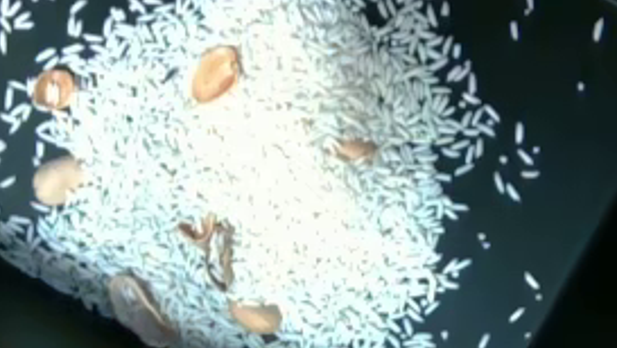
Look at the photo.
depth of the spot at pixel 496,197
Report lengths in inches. 9.5 inches
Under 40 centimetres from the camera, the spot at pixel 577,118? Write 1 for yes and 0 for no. 1
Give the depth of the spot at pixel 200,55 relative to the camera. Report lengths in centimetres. 24.0 centimetres
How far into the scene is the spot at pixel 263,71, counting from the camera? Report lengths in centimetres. 23.9 centimetres
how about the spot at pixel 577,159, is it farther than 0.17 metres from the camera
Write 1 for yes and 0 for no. 1
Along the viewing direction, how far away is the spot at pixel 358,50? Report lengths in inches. 9.4 inches
